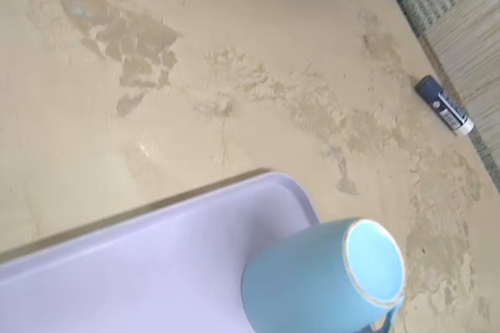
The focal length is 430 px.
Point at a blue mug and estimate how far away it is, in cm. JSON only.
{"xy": [322, 283], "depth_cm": 28.7}
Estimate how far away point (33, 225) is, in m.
0.29
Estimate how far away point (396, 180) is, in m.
0.52
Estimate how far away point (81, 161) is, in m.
0.32
